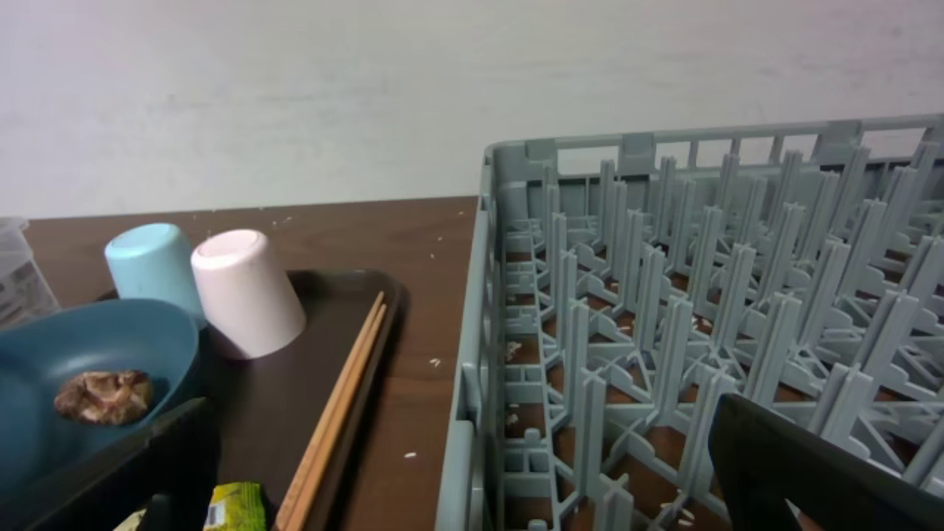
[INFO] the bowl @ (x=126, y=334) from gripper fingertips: 38.1 cm
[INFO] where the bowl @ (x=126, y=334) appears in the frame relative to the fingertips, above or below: above
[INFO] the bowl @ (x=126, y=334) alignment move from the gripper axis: left by 26.7 cm and down by 13.1 cm
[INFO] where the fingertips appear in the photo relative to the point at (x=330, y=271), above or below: below
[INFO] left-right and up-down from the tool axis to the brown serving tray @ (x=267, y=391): left by 14.5 cm and down by 15.4 cm
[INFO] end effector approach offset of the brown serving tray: 20.0 cm
